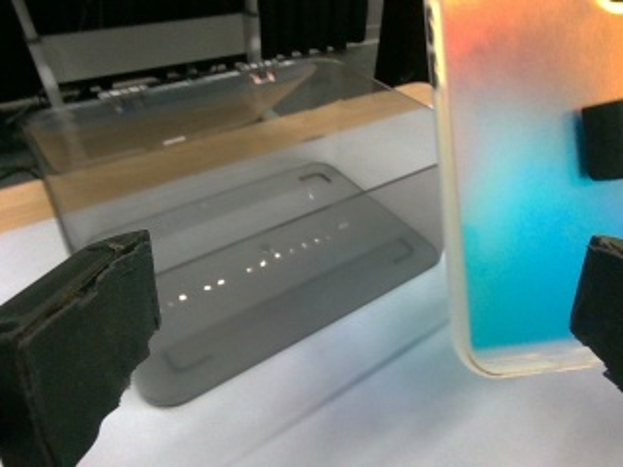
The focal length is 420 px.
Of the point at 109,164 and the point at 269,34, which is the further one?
the point at 269,34

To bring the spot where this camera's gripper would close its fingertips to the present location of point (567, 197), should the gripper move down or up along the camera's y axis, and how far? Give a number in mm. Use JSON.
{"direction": "up", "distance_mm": 19}

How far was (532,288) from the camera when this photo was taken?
137 millimetres

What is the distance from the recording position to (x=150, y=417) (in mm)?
221

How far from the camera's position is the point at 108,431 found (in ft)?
0.707

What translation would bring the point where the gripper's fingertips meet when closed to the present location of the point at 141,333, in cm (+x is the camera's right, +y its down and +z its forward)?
(-4.7, 1.2, -3.0)

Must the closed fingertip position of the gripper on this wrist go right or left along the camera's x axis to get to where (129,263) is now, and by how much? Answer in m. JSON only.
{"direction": "left", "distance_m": 0.047}

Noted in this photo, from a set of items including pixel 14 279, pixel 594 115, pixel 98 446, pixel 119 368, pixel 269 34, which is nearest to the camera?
pixel 119 368

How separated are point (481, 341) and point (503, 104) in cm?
7.8

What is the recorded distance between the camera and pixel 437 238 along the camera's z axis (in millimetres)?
284

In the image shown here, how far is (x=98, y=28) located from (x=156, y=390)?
5.215ft

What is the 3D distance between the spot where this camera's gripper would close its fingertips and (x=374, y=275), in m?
0.154

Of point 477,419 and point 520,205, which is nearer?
point 520,205

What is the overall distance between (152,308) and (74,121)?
0.238 m

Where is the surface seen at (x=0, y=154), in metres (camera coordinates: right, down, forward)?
(-1.120, -0.285, 1.553)

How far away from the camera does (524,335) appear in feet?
0.456

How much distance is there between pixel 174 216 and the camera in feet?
1.127

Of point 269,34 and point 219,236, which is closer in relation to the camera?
point 219,236

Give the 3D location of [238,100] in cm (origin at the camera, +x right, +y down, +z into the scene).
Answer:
(-5.8, -10.7, 34.0)

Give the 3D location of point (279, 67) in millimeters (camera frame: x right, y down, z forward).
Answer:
(-25, -132, 336)

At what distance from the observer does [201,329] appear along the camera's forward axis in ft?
0.648

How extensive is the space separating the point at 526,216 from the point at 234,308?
133mm

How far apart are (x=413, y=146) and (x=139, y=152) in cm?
20.7

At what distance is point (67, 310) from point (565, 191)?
0.457ft

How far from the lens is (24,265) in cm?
29.8

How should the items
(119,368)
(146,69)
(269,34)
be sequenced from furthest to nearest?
(269,34), (146,69), (119,368)

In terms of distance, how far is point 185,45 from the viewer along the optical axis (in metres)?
1.648
